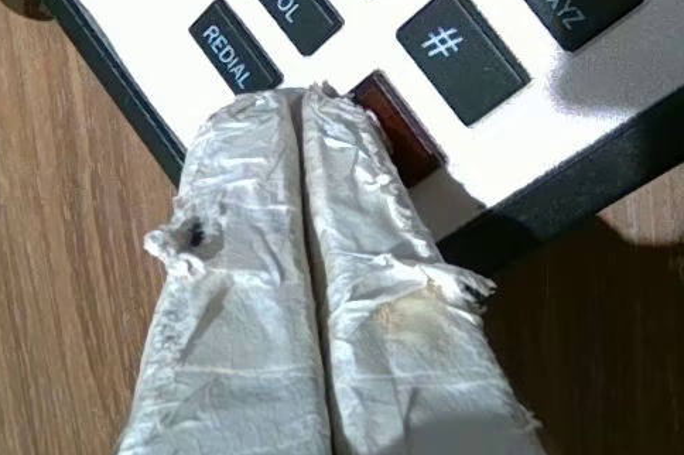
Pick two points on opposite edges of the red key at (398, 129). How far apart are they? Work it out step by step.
Physical size ~ 1.5 cm
Opposite edges: (365, 78), (429, 177)
Size in the image = sqrt((429 - 365)**2 + (177 - 78)**2) = 118 px
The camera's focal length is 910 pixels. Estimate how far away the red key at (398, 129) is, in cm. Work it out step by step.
Depth = focal length * physical size / size in the image = 910 * 1.5 / 118 = 11.6 cm
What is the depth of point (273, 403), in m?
0.079
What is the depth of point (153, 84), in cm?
14.3
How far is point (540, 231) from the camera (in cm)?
11.5
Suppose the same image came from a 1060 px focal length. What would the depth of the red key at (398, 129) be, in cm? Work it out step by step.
Depth = focal length * physical size / size in the image = 1060 * 1.5 / 118 = 13.5 cm
